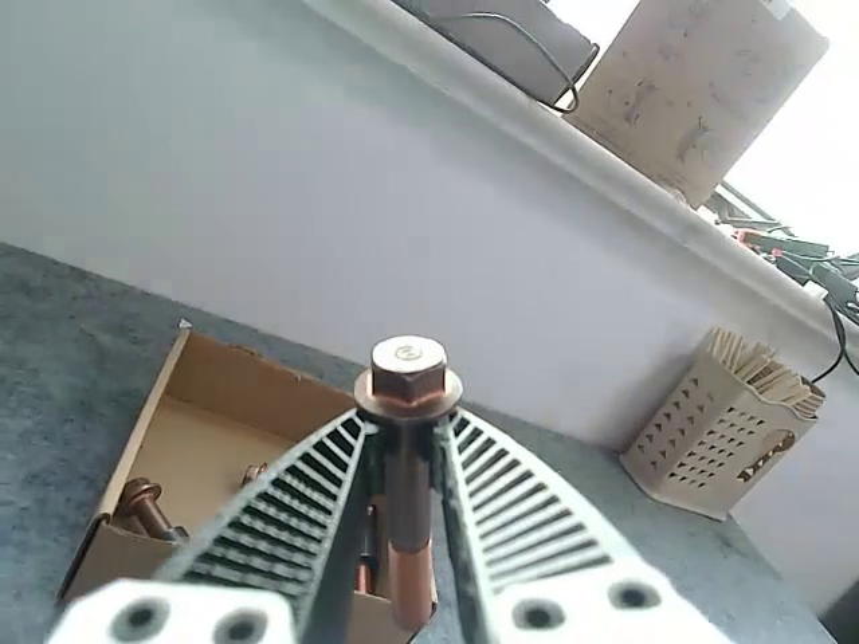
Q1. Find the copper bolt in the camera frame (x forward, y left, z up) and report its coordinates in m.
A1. 0.123, 0.005, -0.028

